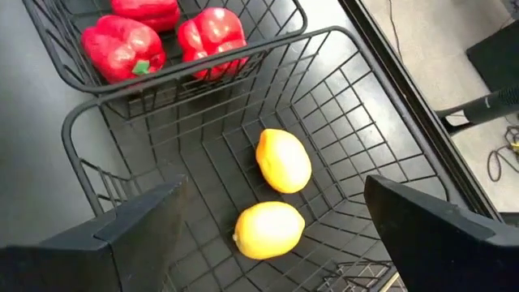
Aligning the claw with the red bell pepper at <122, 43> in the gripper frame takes 147 millimetres to the left and 60 millimetres up.
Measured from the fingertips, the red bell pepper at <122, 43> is 242 millimetres away.
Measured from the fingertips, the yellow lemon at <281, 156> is 194 millimetres away.
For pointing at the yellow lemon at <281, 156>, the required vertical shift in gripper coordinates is down.
